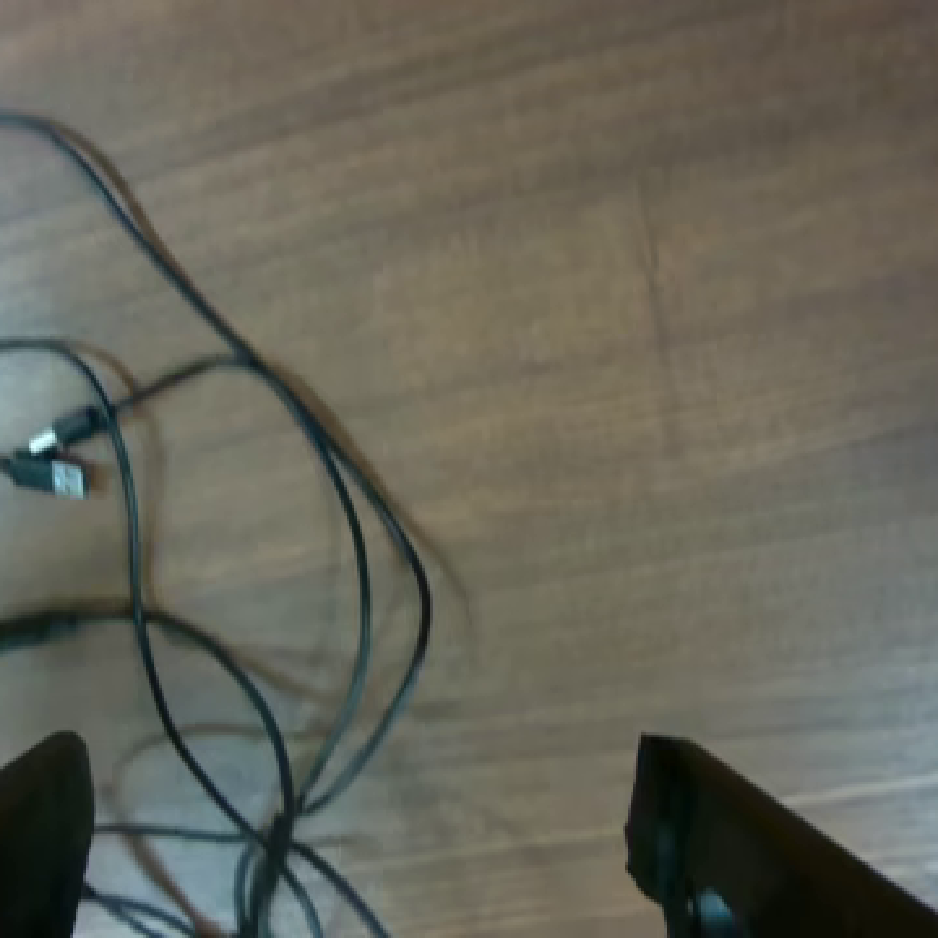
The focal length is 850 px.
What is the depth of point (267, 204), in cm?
30.0
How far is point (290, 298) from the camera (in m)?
0.30
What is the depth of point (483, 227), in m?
0.29
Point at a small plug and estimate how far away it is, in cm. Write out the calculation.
Pixel: (56, 478)
Edges: (5, 466), (84, 482)
Apparent span = √((84 − 5)² + (482 − 466)²) = 81 px
True span ≈ 3.3 cm
Distance from the camera = focal length × true span ÷ apparent span = 850 × 3.3 ÷ 81 = 34.6 cm
